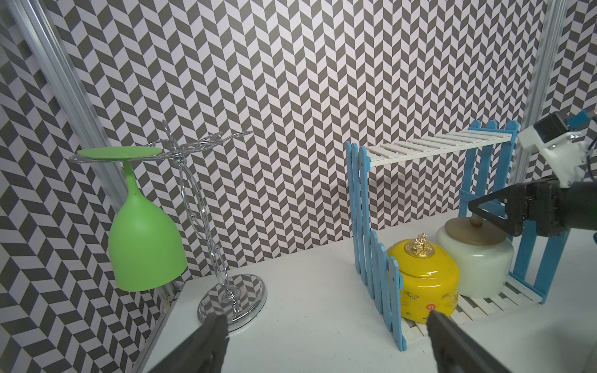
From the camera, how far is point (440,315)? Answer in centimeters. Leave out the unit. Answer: 8.6
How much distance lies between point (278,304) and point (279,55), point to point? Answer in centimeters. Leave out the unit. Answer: 51.9
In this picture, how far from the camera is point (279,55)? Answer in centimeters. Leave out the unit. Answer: 47.1
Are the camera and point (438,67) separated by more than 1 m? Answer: No.
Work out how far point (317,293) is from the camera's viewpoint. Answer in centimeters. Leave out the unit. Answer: 46.5
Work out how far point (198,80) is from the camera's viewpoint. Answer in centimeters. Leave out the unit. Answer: 45.3
